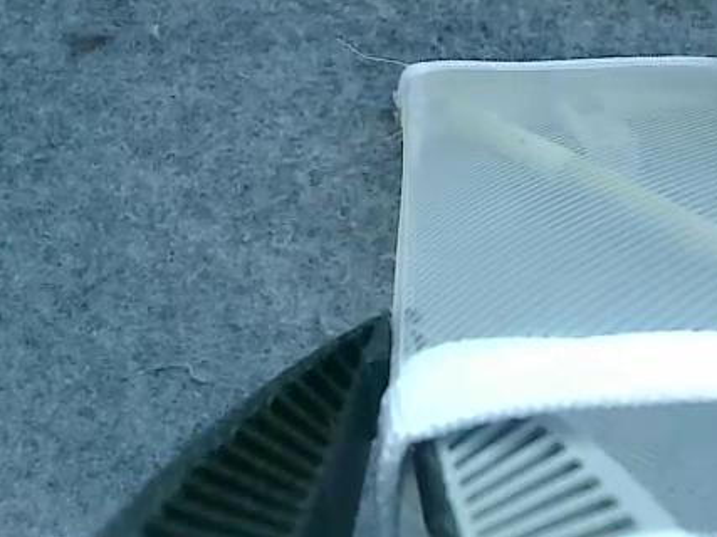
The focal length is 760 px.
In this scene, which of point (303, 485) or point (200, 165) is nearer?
point (303, 485)

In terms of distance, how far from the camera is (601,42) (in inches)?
11.00

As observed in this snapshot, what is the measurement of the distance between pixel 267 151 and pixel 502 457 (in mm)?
218

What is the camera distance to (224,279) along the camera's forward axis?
0.30 m

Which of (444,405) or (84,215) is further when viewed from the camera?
(84,215)

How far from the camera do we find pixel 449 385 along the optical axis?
107 millimetres

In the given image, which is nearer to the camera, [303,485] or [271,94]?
[303,485]

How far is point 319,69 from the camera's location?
294mm

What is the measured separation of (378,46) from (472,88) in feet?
0.14

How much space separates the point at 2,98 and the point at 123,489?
0.16 meters

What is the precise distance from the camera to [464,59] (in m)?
0.29

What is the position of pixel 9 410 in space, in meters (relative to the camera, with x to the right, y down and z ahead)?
(-0.137, 0.055, 0.314)

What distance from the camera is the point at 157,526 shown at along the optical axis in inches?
3.47

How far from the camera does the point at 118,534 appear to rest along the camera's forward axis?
0.283ft

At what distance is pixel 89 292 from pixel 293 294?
0.265 feet

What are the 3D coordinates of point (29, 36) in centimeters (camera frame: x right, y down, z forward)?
(-13.1, -9.3, 31.0)

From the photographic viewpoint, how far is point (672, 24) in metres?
0.28
